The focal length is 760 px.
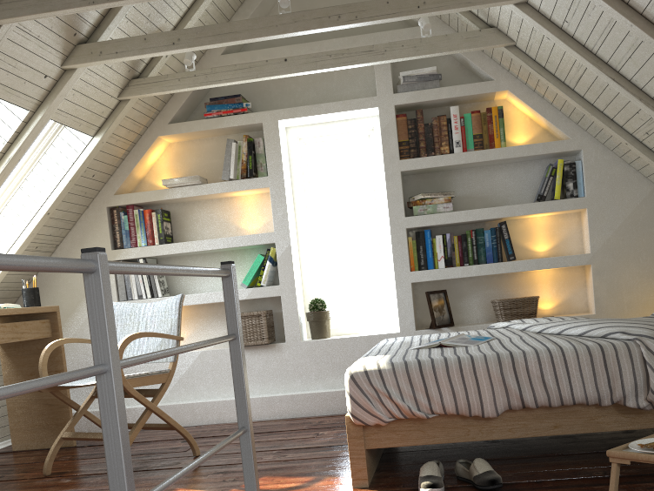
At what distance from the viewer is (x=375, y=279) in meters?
4.92

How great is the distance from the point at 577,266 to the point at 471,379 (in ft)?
7.30

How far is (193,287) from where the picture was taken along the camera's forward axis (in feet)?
16.2

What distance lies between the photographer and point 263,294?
4.66 metres

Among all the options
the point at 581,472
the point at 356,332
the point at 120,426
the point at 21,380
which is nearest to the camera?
the point at 120,426

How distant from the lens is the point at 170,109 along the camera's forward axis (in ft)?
15.8

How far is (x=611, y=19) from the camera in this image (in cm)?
296

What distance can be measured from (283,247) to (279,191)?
1.10 feet

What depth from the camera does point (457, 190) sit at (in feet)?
15.4

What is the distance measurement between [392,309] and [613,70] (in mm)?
1967

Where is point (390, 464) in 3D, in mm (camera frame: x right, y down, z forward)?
(255, 886, 3022)

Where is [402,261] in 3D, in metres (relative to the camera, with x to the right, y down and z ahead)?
(0.44, 0.10, 4.53)

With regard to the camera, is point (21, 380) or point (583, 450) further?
point (21, 380)

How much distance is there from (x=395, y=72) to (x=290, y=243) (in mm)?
1218

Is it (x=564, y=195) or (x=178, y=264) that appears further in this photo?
(x=178, y=264)

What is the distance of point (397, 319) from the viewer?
4.72 m

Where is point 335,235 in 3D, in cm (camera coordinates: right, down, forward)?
(5, -6, 497)

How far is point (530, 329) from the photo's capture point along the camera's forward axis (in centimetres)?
336

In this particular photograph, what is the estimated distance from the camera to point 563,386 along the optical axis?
255 cm

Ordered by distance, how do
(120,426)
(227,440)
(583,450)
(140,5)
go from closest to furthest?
1. (120,426)
2. (227,440)
3. (583,450)
4. (140,5)

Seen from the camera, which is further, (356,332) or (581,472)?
(356,332)

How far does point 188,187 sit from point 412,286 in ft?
4.89

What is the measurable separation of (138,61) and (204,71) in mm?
350
